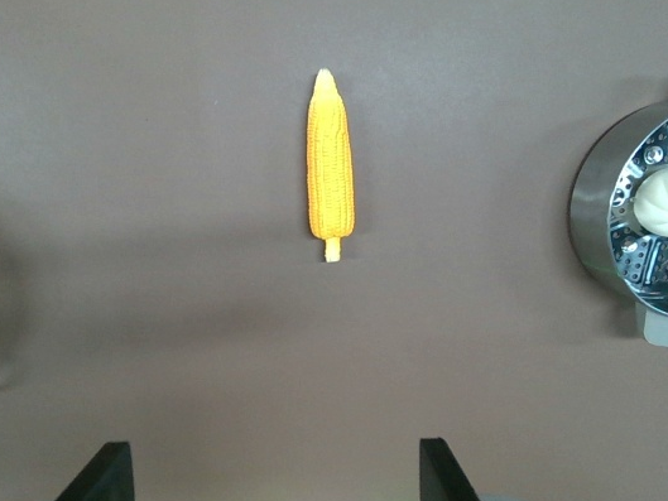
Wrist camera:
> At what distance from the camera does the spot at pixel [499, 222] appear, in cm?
58.1 centimetres.
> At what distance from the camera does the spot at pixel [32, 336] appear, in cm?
57.2 centimetres.
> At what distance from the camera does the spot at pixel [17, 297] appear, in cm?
56.3 centimetres.
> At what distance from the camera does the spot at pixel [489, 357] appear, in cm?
61.0 centimetres.
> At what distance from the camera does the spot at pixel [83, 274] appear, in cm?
56.4 centimetres.
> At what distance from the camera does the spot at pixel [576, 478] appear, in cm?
64.8 centimetres.
